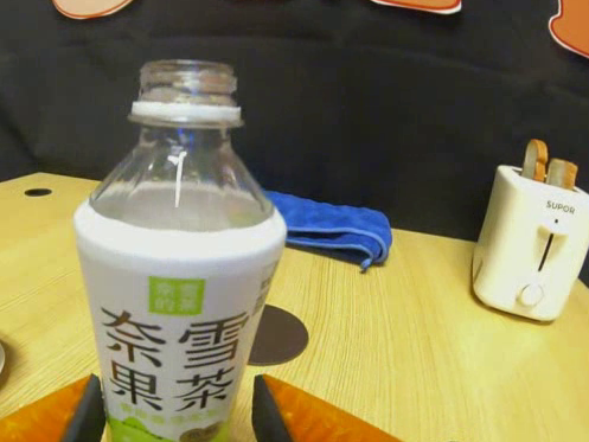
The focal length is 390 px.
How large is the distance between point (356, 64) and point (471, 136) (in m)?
0.196

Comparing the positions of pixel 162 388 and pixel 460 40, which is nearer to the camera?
pixel 162 388

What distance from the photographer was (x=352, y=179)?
553mm

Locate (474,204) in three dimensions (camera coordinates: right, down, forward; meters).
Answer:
(0.277, -0.027, 0.535)

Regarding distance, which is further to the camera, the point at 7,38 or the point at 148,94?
the point at 7,38

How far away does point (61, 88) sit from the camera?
0.561 metres

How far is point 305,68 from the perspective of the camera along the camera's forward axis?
512 millimetres

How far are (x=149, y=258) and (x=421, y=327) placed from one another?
1.052 feet

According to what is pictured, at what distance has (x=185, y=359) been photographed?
91mm

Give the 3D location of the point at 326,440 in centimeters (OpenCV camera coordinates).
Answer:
(1.6, 7.7, 10.3)

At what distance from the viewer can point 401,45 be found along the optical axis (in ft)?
1.552

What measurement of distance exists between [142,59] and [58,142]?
249 mm

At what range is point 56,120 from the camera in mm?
585

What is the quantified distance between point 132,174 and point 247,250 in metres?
0.034

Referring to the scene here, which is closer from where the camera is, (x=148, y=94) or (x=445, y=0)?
(x=148, y=94)

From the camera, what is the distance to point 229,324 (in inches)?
3.60

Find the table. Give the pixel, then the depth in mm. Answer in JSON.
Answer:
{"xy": [433, 377], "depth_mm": 271}

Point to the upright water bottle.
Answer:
[177, 281]

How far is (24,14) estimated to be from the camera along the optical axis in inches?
19.50
